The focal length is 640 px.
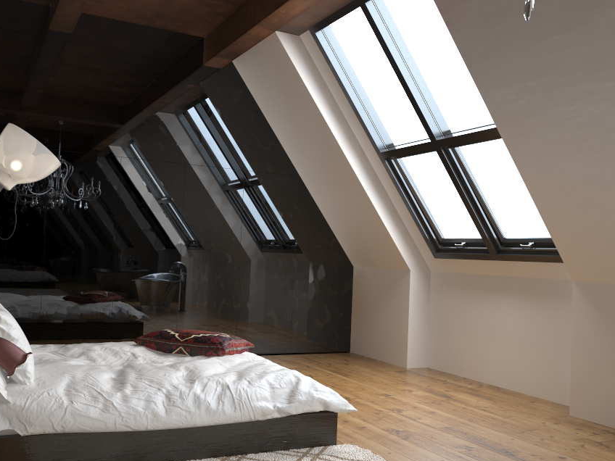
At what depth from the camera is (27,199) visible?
594 centimetres

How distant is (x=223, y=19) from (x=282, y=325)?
3.30 meters

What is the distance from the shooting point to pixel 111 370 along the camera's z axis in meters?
3.73

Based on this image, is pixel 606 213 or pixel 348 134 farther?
pixel 348 134

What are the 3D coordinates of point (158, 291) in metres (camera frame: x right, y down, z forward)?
(-1.52, 0.62, 6.51)

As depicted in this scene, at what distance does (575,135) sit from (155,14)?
160 inches

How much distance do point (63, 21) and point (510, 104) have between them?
4.03m

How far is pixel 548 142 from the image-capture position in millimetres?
4279

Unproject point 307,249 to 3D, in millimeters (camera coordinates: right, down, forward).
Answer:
(-5, 219, 7321)

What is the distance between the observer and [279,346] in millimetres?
7139

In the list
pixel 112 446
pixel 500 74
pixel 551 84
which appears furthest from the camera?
pixel 500 74

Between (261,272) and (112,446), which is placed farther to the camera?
(261,272)

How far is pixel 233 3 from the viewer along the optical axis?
19.1 ft

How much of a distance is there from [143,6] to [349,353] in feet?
14.2

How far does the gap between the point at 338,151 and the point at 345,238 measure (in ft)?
4.37

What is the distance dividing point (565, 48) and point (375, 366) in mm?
3850

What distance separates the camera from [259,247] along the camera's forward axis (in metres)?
7.04

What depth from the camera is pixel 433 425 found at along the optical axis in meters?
4.35

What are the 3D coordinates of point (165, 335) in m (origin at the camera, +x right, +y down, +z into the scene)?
(-0.99, 0.74, 4.47)

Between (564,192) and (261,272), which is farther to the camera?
(261,272)

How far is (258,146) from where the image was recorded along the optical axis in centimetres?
706

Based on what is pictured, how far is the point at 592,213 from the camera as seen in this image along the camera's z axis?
171 inches

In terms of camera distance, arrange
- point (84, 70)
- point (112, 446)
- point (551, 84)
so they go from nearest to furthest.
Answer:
1. point (112, 446)
2. point (551, 84)
3. point (84, 70)
